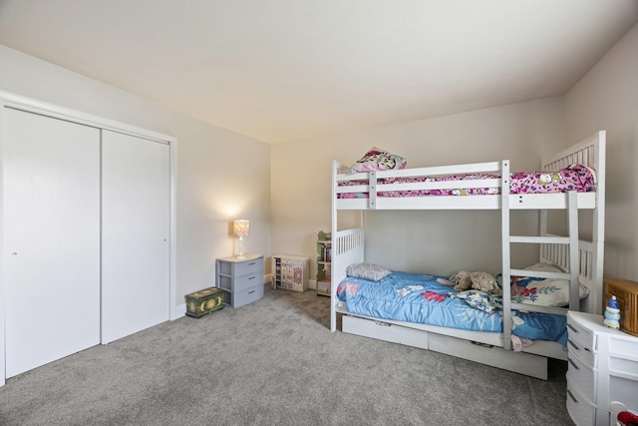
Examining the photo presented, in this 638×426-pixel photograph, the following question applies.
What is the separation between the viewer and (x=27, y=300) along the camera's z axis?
2.05 m

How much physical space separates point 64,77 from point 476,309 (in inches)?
159

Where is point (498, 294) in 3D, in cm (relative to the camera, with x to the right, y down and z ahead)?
(163, 74, 233)

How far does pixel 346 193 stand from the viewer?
8.97 feet

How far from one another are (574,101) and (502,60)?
1.12 meters

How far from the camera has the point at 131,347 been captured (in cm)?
241

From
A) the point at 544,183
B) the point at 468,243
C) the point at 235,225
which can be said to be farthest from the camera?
the point at 235,225

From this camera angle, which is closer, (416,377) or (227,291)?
(416,377)

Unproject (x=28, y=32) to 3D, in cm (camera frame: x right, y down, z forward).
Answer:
(-199, -123, 176)

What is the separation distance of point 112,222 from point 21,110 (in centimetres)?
109

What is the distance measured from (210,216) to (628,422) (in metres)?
3.91

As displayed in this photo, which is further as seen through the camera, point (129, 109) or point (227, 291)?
point (227, 291)

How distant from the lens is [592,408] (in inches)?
55.7

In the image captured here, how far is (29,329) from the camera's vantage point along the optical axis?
2061 millimetres

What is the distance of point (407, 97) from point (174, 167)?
275 centimetres

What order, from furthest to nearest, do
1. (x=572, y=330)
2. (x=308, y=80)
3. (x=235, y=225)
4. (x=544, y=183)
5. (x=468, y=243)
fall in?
(x=235, y=225)
(x=468, y=243)
(x=308, y=80)
(x=544, y=183)
(x=572, y=330)

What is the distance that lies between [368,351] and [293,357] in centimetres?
68

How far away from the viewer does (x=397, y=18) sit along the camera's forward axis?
160 centimetres

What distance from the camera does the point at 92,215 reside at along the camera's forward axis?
7.97 ft

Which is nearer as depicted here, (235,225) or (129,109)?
(129,109)

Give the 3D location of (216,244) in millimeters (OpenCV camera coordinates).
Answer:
(-1447, 452, 3648)

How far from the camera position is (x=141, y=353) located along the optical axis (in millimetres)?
2312

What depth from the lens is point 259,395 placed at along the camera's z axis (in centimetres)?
178
